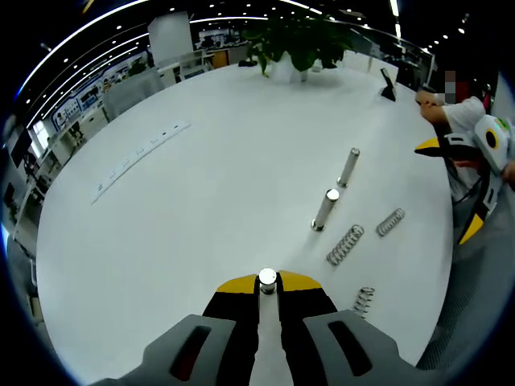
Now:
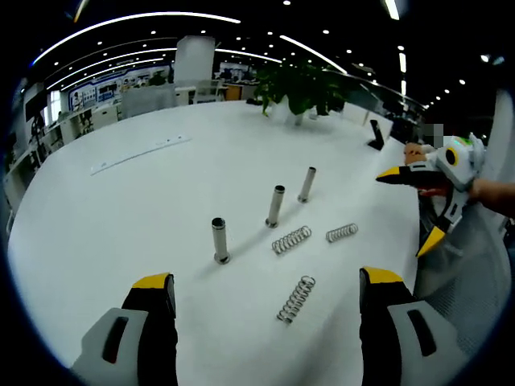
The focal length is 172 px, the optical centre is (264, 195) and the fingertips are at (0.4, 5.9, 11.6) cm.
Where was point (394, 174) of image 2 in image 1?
[434, 146]
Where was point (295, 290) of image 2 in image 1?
[356, 302]
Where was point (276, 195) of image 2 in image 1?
[327, 202]
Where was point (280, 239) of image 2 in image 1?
[334, 247]
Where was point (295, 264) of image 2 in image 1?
[352, 271]
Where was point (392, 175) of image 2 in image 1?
[431, 148]
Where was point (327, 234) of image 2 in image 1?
[378, 228]
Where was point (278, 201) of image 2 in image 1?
[329, 206]
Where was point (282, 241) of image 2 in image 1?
[335, 249]
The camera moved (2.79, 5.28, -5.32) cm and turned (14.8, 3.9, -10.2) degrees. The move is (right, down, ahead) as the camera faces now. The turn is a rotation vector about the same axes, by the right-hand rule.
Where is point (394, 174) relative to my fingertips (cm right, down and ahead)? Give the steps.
Match in image 1: (434, 146)
Lens distortion: noticeable, but triangulation still works here
Corrected for the turn = (434, 146) rotated by (-14.8, -3.9, 10.2) degrees = (412, 220)
Shift in y = 220 − 174 = 46 px
Pixels from centre = 220 − 195 = 25 px
Depth = (focal length × move down − pixels from centre × move ahead) ÷ shift = (172 × 5.28 − 25 × (-5.32)) ÷ 46 = (908.16 − (-133)) ÷ 46 = 1041.16 ÷ 46 = 22.6 cm
Right of the camera ≈ 21.9 cm
Down from the camera ≈ -3.6 cm
From the fingertips = (right, down, depth) − fingertips = (21.9, -3.6, 22.6) − (0.4, 5.9, 11.6) = (21.5, -9.5, 11.0) cm
Would the fingertips close on that exact spot? no
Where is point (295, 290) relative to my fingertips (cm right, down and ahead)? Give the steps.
Match in image 1: (356, 302)
Lens distortion: too large to triangulate
Depth by eye ≈ 15.4 cm
Right of the camera ≈ 3.2 cm
Down from the camera ≈ 9.7 cm
From the fingertips = (right, down, depth) − fingertips = (3.2, 9.7, 15.4) − (0.4, 5.9, 11.6) = (2.8, 3.8, 3.8) cm
Would the fingertips close on that exact spot? no
